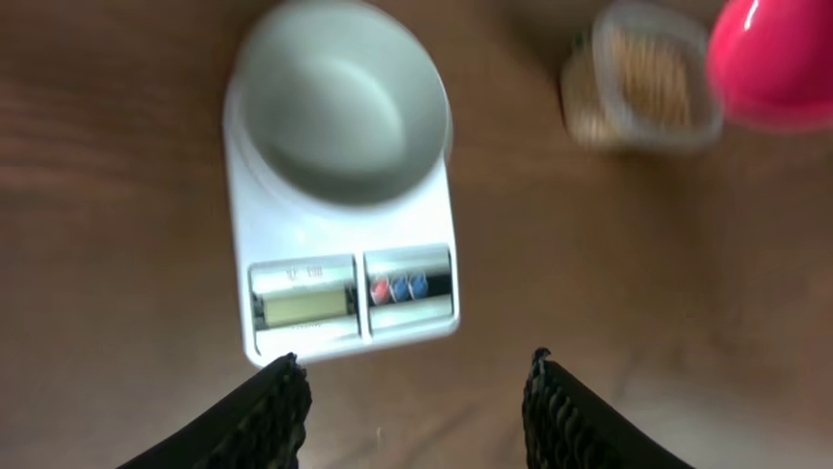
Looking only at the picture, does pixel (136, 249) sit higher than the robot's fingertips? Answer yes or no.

Yes.

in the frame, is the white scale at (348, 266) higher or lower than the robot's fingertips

Higher.

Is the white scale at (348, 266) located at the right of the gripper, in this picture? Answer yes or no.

No.

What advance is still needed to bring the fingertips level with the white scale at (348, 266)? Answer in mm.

174 millimetres.

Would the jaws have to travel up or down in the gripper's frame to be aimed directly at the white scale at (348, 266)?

Down.

